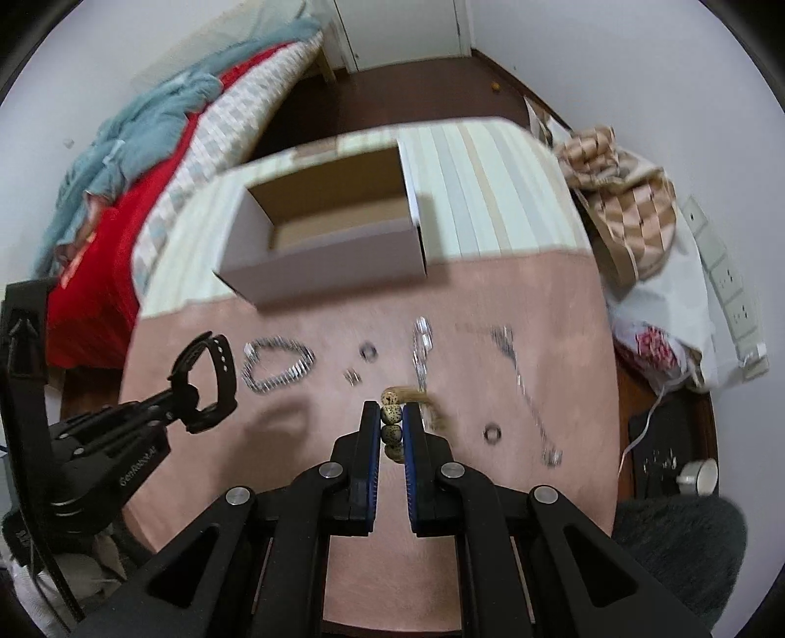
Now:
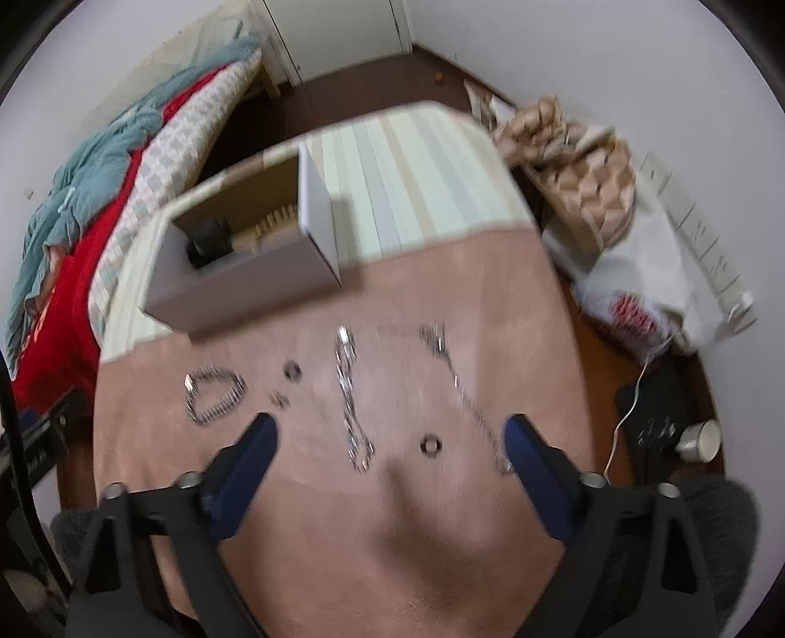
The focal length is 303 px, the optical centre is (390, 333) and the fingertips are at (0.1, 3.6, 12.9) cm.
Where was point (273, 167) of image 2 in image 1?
[364, 154]
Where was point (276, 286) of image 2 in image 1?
[363, 270]
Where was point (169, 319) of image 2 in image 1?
[238, 286]
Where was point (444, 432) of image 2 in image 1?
[505, 423]
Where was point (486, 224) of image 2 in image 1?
[555, 245]
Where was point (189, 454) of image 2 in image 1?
[242, 420]
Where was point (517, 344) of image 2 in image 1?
[572, 356]
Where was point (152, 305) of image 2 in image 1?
[227, 269]
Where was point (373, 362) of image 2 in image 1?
[448, 353]
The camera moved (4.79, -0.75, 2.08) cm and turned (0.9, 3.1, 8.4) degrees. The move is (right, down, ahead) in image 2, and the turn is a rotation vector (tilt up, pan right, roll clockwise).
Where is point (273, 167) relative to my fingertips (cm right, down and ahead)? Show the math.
Match in image 1: (364, 154)
Lens distortion: too large to triangulate
Estimated depth ≈ 24.6 cm
Right of the camera ≈ -11.3 cm
Down from the camera ≈ -16.1 cm
Offset = (right, down, depth) - fingertips = (-11.3, -16.1, 24.6) - (0.1, 3.6, 12.9) = (-11.4, -19.7, 11.7) cm
Would closing now pinch that exact spot? no
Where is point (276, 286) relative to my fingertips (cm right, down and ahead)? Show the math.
Match in image 1: (363, 270)
Lens distortion: too large to triangulate
Estimated depth ≈ 23.4 cm
Right of the camera ≈ -9.3 cm
Down from the camera ≈ -3.8 cm
Offset = (right, down, depth) - fingertips = (-9.3, -3.8, 23.4) - (0.1, 3.6, 12.9) = (-9.4, -7.4, 10.5) cm
Would closing now pinch that exact spot? no
